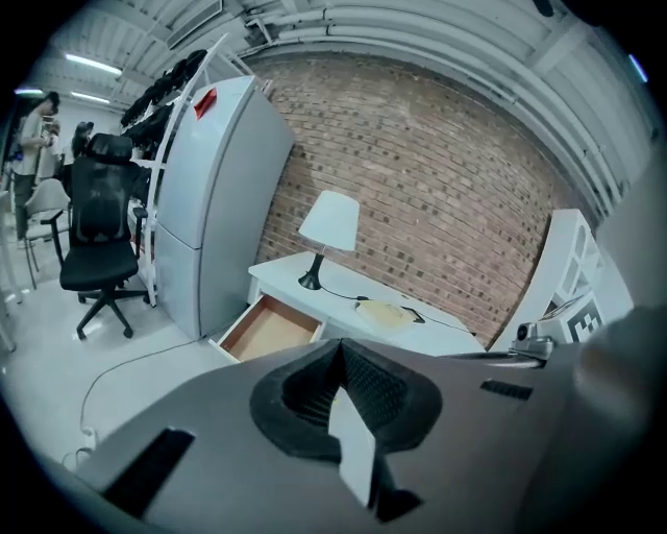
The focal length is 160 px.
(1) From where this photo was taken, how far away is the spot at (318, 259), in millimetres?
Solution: I'd estimate 606 millimetres.
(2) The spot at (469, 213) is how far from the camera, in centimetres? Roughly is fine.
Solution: Roughly 86 centimetres.
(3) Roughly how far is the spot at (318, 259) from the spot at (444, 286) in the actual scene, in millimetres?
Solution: ~948 millimetres
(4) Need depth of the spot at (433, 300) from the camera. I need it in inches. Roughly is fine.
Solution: That's 41 inches.
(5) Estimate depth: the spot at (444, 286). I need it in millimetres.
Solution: The depth is 996 millimetres.
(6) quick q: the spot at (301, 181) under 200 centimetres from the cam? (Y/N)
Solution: Y.
